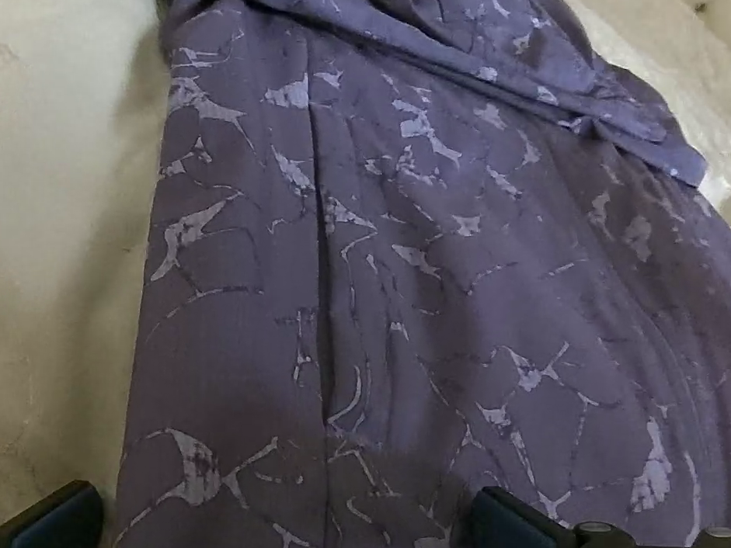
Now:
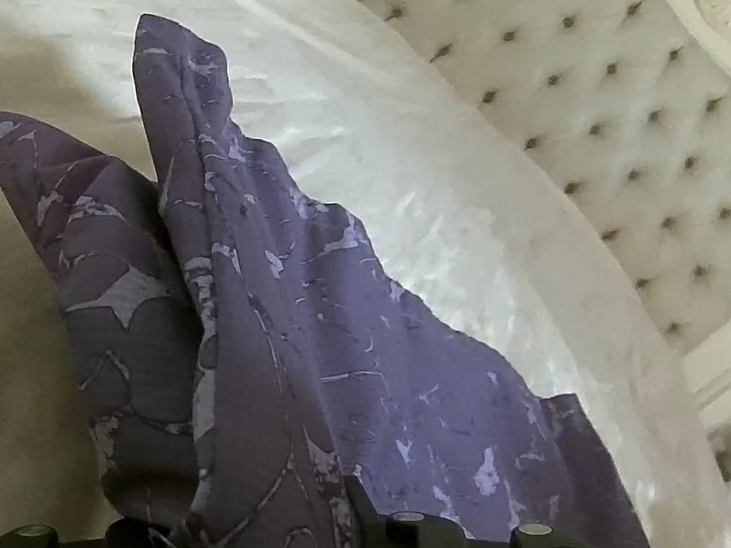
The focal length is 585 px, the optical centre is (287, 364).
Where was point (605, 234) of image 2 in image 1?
out of view
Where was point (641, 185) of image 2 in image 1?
out of view
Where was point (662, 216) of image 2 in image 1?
out of view
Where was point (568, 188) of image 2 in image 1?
out of view
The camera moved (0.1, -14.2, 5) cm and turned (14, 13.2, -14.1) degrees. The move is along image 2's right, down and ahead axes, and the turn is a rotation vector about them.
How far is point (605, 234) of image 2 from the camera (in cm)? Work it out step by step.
Same point in image 1: out of view, so can't triangulate
Estimated depth ≈ 124.7 cm
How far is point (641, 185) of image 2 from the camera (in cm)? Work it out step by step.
Same point in image 1: out of view, so can't triangulate
Estimated depth ≈ 116.2 cm
